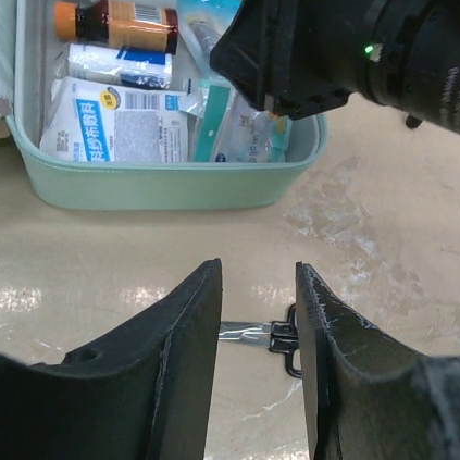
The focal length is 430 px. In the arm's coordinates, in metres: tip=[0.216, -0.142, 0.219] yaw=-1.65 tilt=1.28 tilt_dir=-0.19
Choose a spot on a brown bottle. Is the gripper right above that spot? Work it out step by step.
Brown bottle: pixel (115, 24)
Spot straight below the gripper: (171, 336)
Gap right in the picture ≈ -0.078 m
Gap up in the picture ≈ 0.243 m
Picture right, in the arm's axes = (cos(yaw), sin(yaw)) = (cos(-1.65), sin(-1.65)) = (-0.079, -0.997)
Picture up, in the arm's axes = (-sin(yaw), cos(yaw)) = (0.997, -0.079)
Move = gap right × picture right + gap up × picture up = -0.078 × (-0.079, -0.997) + 0.243 × (0.997, -0.079) = (0.248, 0.059) m
New position = tip + move = (0.216, -0.142) + (0.248, 0.059) = (0.464, -0.083) m
Distance to move = √(0.248² + 0.059²) = 0.255 m
Lined up (within 0.02 m)? 0.255 ≥ 0.02, so no
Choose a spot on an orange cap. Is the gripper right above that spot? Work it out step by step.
Orange cap: pixel (64, 11)
Spot straight below the gripper: (171, 336)
Gap right in the picture ≈ -0.119 m
Gap up in the picture ≈ 0.246 m
Picture right, in the arm's axes = (cos(yaw), sin(yaw)) = (cos(-1.65), sin(-1.65)) = (-0.079, -0.997)
Picture up, in the arm's axes = (-sin(yaw), cos(yaw)) = (0.997, -0.079)
Move = gap right × picture right + gap up × picture up = -0.119 × (-0.079, -0.997) + 0.246 × (0.997, -0.079) = (0.255, 0.099) m
New position = tip + move = (0.216, -0.142) + (0.255, 0.099) = (0.471, -0.043) m
Distance to move = √(0.255² + 0.099²) = 0.274 m
Lined up (within 0.02 m)? 0.274 ≥ 0.02, so no
